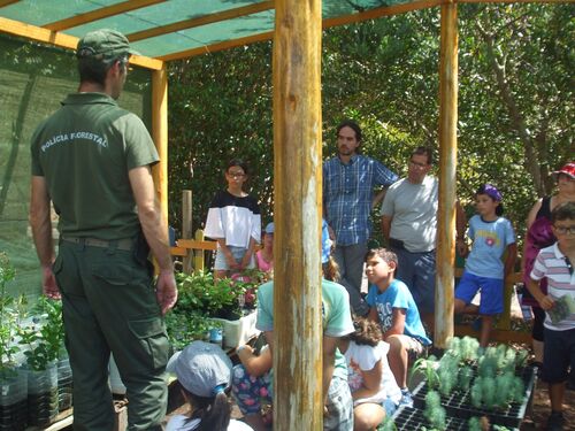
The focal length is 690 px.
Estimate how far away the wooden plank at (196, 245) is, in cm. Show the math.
Endpoints: (177, 242), (216, 246)
Physical size ~ 38.7 cm
Size in pixels = sqrt((216 - 177)**2 + (246 - 242)**2) = 39 px
Depth = focal length * physical size / size in pixels = 690 * 38.7 / 39 = 684.7 cm
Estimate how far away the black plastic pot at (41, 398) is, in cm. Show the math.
Endpoints: (42, 369), (43, 427)
Physical size ~ 29.3 cm
Size in pixels = sqrt((43 - 42)**2 + (427 - 369)**2) = 58 px
Depth = focal length * physical size / size in pixels = 690 * 29.3 / 58 = 348.6 cm
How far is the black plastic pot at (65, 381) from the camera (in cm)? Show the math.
Endpoints: (64, 358), (66, 410)
Physical size ~ 27.8 cm
Size in pixels = sqrt((66 - 64)**2 + (410 - 358)**2) = 52 px
Depth = focal length * physical size / size in pixels = 690 * 27.8 / 52 = 368.9 cm
